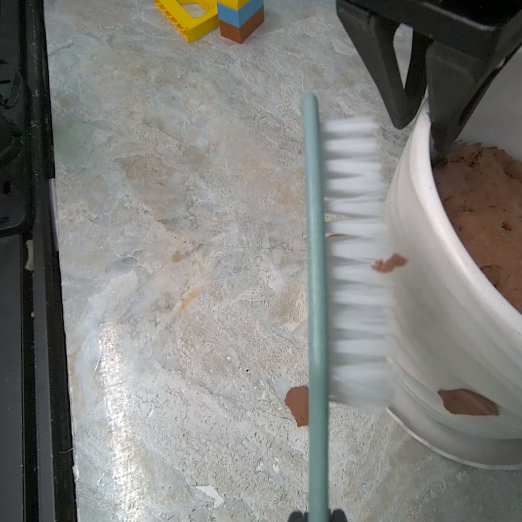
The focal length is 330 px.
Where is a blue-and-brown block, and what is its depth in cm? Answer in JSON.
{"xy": [233, 4], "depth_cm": 38.9}
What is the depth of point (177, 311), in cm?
27.6
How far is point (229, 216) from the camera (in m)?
0.316
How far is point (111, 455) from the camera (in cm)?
23.9
